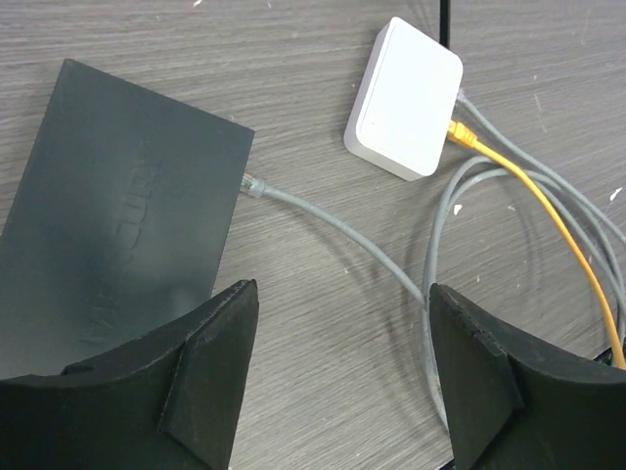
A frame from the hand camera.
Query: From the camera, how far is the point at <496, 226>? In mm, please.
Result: 362 mm.
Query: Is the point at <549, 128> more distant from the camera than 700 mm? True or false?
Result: False.
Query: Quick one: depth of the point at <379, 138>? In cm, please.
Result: 29.0 cm.
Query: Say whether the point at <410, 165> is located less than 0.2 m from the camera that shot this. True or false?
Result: False.
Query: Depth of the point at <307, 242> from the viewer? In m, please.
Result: 0.290 m.
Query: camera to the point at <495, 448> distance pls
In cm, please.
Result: 7.7 cm.
